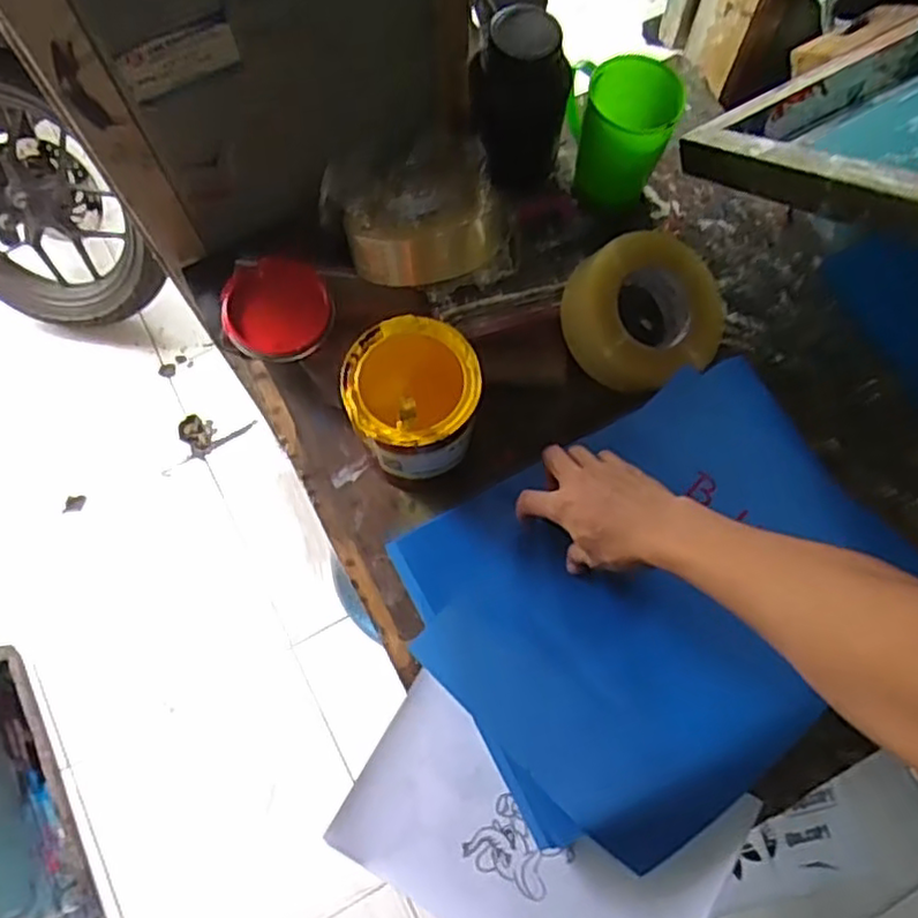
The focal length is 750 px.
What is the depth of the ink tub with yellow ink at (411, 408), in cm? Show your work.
Edges: (409, 314), (409, 480)
Physical span ≈ 14.2 cm
Span in pixels = 480 - 314 = 166 px
Depth = focal length * physical span / span in pixels = 750 * 14.2 / 166 = 64.2 cm
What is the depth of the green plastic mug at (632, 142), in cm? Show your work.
Edges: (619, 54), (619, 211)
Physical span ≈ 15.6 cm
Span in pixels = 211 - 54 = 157 px
Depth = focal length * physical span / span in pixels = 750 * 15.6 / 157 = 74.5 cm
